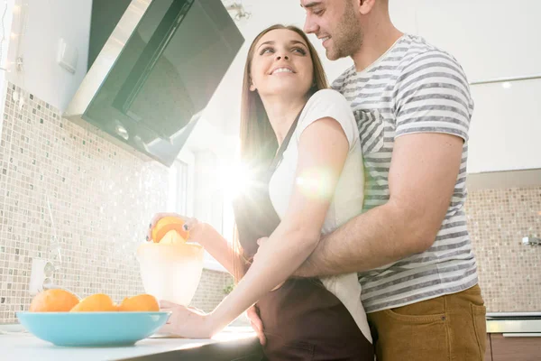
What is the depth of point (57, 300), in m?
0.774
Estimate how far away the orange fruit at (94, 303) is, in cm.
76.3
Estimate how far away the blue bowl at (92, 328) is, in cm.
73.9
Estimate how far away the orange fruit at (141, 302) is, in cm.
80.6
